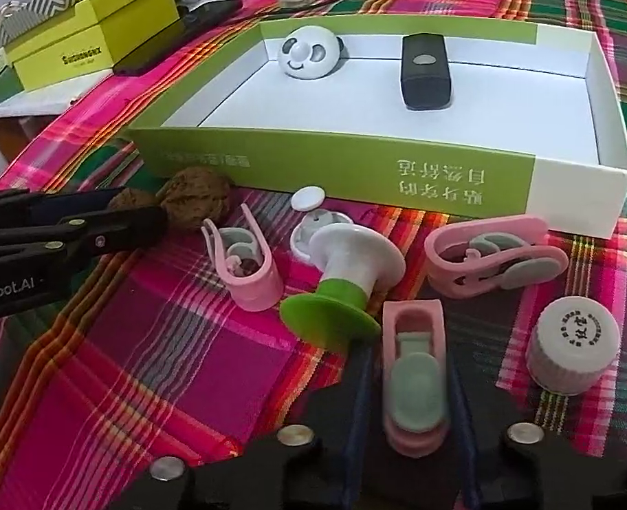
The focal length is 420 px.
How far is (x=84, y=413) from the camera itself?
148mm

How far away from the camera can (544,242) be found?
143mm

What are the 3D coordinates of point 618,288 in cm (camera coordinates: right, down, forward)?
(10.9, 1.3, 12.4)

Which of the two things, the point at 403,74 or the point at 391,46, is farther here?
the point at 391,46

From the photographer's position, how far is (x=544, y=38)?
0.207m

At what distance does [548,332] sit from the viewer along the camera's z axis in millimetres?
106

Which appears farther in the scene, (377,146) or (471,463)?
(377,146)

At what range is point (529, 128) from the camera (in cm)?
19.0

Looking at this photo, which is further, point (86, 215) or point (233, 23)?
point (233, 23)

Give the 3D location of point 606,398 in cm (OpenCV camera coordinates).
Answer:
(8.8, 4.6, 10.3)

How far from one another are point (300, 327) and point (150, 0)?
531mm

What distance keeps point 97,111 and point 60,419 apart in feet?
0.987

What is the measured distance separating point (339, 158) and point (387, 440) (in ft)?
0.351

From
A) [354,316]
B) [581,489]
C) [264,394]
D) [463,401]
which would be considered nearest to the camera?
[581,489]

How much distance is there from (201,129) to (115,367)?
11.2 centimetres

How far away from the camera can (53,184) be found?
285mm

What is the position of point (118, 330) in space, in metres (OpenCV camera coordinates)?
(-0.088, 0.032, 0.172)

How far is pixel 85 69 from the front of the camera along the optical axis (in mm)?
462

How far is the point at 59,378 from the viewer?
16.2 cm

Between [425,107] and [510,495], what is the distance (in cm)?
20.6

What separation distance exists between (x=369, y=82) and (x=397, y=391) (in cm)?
20.7

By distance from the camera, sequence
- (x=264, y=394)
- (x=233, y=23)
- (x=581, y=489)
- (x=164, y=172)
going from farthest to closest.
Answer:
(x=233, y=23), (x=164, y=172), (x=264, y=394), (x=581, y=489)

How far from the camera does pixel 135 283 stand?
18.7 cm
